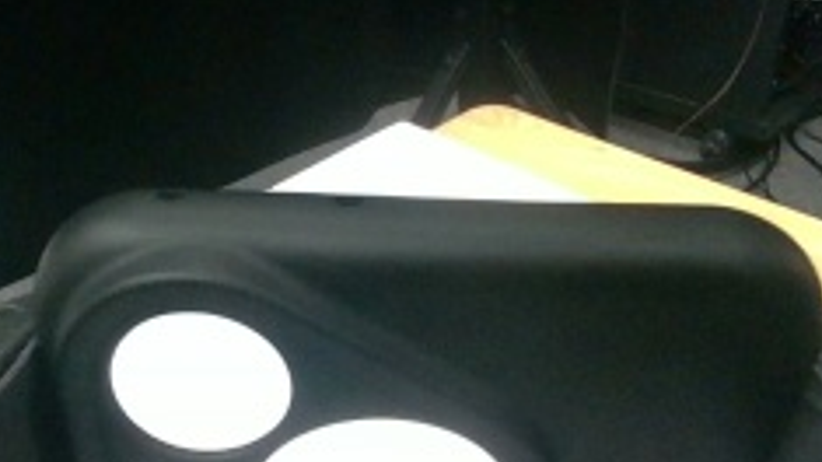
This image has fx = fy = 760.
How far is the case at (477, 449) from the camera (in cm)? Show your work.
Physical size ≈ 7.3 cm
Edge pixels: (75, 449), (771, 449)
Size in the image = 771 − 75 = 696 px
Depth = focal length × physical size / size in the image = 760 × 7.3 / 696 = 8.0 cm
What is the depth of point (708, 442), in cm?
7.8
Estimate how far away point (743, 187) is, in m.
1.529
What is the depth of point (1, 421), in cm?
7.3
